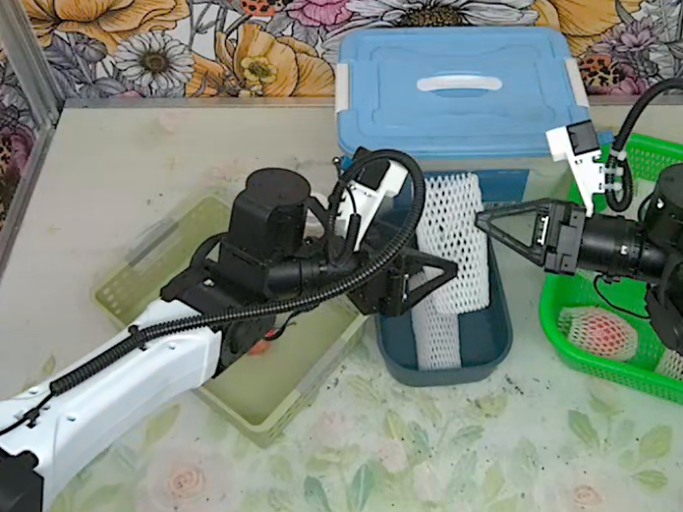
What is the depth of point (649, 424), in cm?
89.8
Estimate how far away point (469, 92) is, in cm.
101.1
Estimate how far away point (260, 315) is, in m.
0.560
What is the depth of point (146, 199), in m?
1.112
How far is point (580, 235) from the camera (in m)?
0.681
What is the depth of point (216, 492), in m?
0.850
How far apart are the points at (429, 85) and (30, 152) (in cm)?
68.5
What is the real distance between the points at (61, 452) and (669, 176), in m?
0.518
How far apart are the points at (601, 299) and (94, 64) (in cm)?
89.9
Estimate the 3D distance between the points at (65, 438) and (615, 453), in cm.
64.7
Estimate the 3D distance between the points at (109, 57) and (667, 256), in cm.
92.1
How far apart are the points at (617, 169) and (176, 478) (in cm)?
59.8
